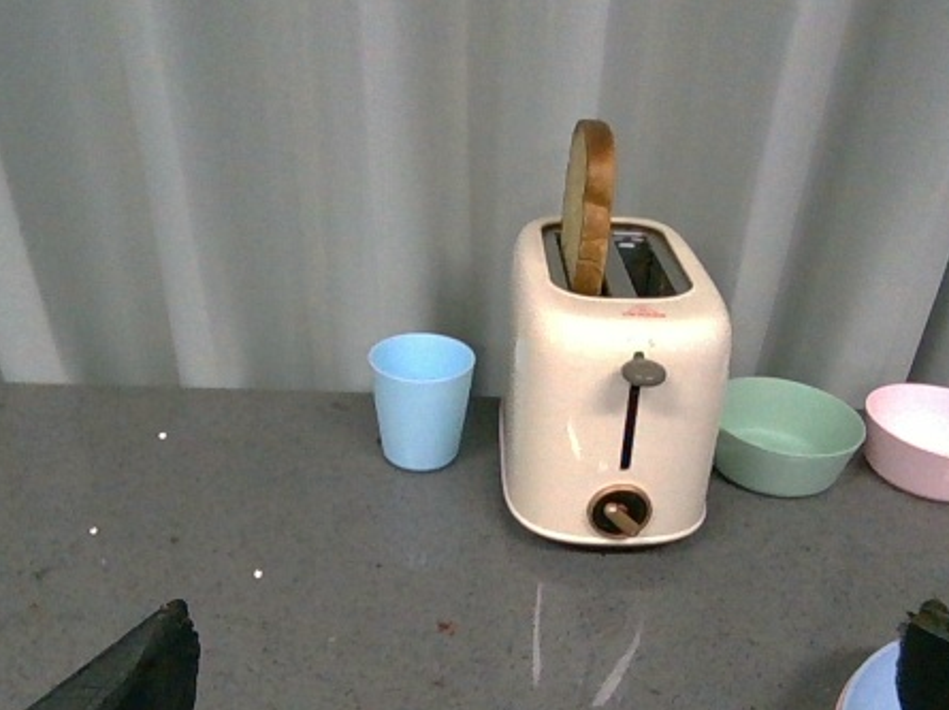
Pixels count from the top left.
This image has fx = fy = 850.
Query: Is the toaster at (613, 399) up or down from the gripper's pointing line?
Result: Down.
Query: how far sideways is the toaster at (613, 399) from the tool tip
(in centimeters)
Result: 7.5 centimeters to the right.
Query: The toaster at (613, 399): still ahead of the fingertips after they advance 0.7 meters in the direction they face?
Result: no
